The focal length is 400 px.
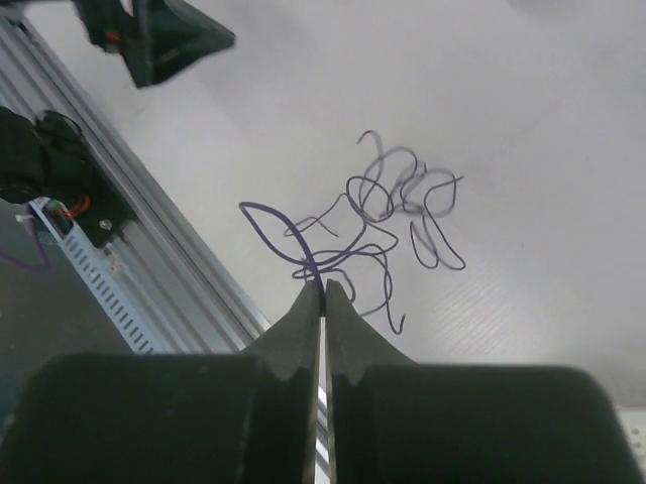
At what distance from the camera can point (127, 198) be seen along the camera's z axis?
0.503 metres

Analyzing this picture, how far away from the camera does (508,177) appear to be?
39.6 cm

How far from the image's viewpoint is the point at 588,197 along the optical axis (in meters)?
0.378

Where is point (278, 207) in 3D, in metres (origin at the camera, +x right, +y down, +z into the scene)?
(-0.053, -0.046, 0.455)

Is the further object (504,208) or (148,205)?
(148,205)

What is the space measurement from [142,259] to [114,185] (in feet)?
0.345

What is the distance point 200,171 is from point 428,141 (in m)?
0.270

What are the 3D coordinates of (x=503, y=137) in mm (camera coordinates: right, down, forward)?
(182, -111, 397)

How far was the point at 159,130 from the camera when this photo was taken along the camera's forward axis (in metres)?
0.496

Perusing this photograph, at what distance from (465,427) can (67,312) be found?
0.617 m

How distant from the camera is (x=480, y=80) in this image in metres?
0.403

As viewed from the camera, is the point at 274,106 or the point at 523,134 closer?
the point at 523,134

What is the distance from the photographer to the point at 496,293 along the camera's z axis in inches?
15.60

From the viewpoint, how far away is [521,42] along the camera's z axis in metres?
0.395

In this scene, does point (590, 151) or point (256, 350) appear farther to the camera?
point (590, 151)

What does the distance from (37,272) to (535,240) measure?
62.6 cm

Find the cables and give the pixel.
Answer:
[389,197]

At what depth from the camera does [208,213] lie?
477 millimetres
